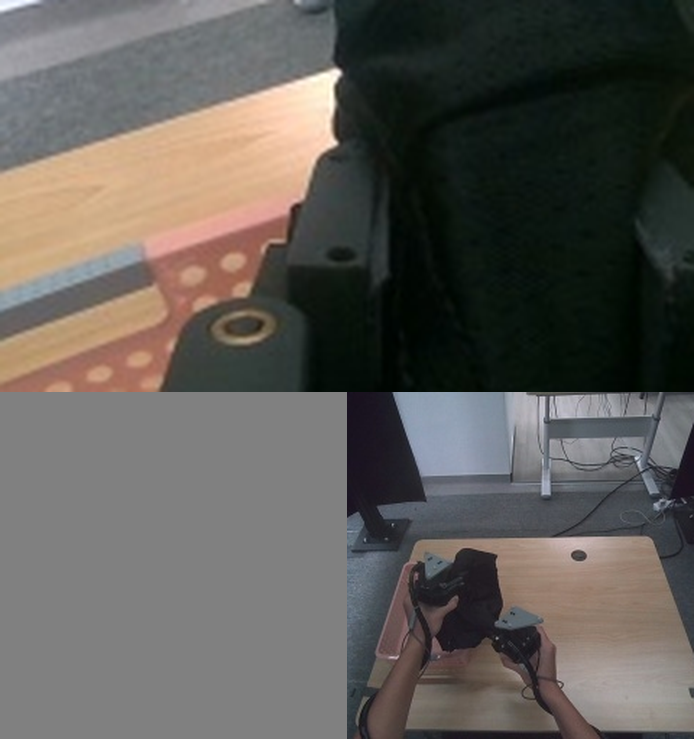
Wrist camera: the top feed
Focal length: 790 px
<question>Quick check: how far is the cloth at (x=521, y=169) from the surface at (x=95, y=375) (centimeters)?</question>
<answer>They're about 25.9 cm apart.</answer>
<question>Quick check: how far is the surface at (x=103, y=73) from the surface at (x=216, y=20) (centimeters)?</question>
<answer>They're about 26.9 cm apart.</answer>
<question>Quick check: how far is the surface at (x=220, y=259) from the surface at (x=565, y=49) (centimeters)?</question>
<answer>They're about 22.1 cm apart.</answer>
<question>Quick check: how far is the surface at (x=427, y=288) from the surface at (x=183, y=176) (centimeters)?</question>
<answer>They're about 36.3 cm apart.</answer>
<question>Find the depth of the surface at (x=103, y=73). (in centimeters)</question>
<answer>Roughly 166.9 cm.</answer>
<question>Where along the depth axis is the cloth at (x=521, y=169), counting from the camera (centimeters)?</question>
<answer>Roughly 8.7 cm.</answer>
